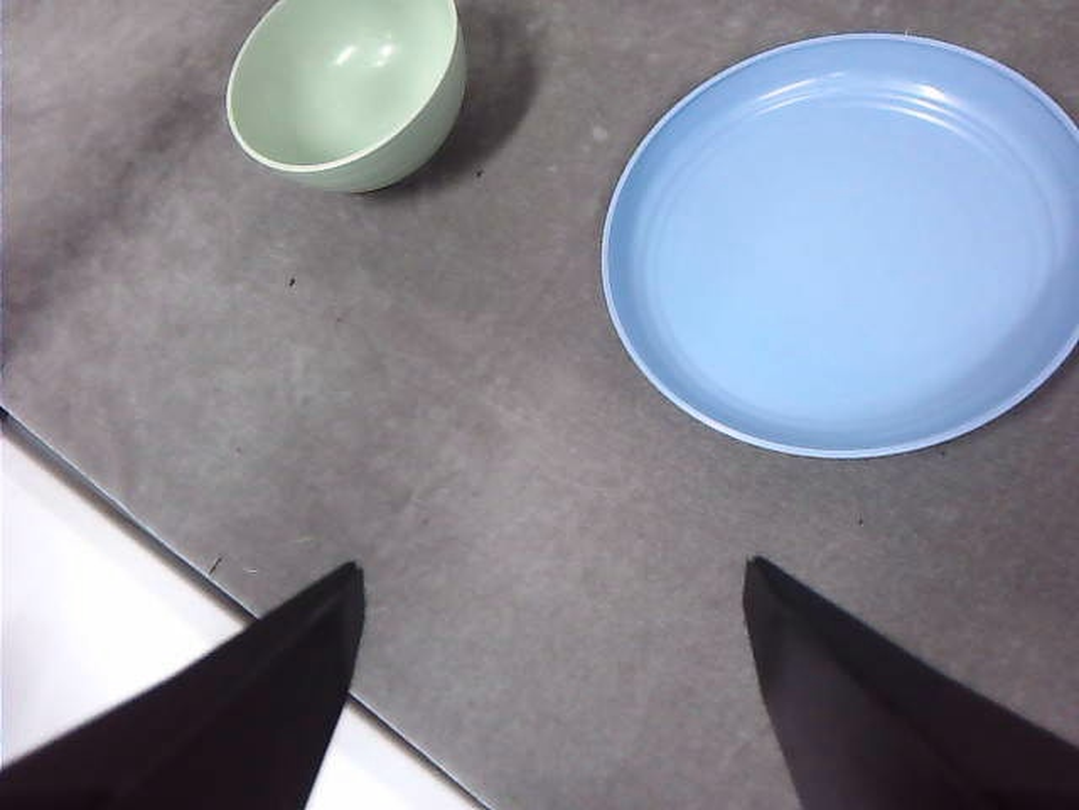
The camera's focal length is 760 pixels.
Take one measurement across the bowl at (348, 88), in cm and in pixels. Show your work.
Physical size ≈ 12.7 cm
Opposite edges: (226, 97), (464, 97)
Apparent size = 464 - 226 = 238 px
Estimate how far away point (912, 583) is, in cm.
29.3
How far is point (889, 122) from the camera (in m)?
0.357
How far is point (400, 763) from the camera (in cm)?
32.6
